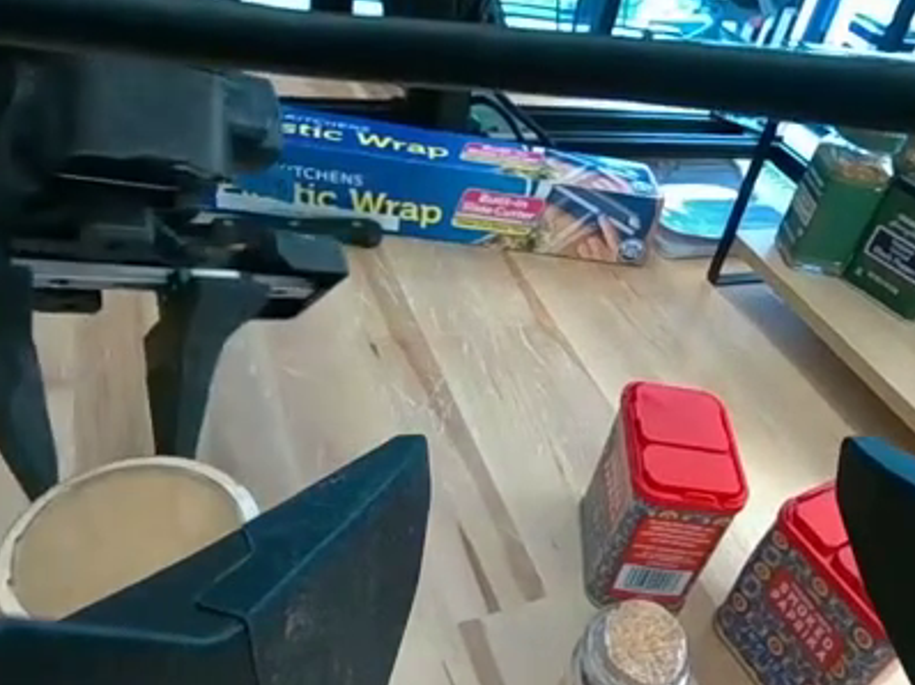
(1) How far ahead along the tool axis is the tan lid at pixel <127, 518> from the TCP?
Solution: around 6.7 cm
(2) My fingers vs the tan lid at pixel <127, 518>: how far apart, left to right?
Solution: 12.4 cm to the left
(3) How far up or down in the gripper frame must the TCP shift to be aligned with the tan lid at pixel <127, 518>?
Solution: 5.5 cm down
